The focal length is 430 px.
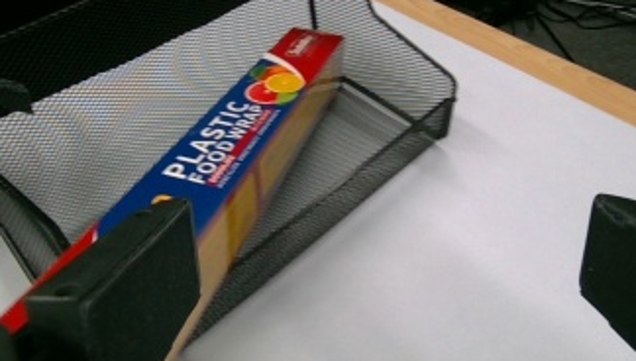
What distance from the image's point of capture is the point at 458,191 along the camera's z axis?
13.90 inches

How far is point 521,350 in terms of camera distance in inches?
10.61

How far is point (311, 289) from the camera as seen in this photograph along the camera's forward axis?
0.313 meters

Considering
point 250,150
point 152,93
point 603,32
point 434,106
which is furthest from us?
point 603,32

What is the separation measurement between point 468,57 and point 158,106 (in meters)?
0.330

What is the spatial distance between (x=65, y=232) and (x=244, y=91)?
195 millimetres

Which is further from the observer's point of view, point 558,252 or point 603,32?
point 603,32

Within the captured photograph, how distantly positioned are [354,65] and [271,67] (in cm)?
10.7

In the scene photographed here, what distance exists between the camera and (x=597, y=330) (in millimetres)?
271

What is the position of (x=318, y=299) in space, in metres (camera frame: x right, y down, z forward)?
(0.001, 0.085, 0.308)

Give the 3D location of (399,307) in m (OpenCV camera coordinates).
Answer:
(0.058, 0.089, 0.298)

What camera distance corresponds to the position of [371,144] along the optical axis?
0.392 meters

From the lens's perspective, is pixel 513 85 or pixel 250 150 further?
pixel 513 85

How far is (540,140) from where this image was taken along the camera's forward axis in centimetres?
38.0

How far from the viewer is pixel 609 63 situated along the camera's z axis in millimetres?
1573

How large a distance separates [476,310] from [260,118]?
0.653 feet

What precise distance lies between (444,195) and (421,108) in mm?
81

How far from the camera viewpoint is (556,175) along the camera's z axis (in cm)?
35.3

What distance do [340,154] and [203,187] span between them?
0.171 meters

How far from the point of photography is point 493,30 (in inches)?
19.74

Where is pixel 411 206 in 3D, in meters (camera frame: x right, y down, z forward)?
(0.077, 0.022, 0.349)

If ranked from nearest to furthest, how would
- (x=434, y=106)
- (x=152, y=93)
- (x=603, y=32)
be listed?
(x=434, y=106) → (x=152, y=93) → (x=603, y=32)

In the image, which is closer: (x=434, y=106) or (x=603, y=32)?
(x=434, y=106)
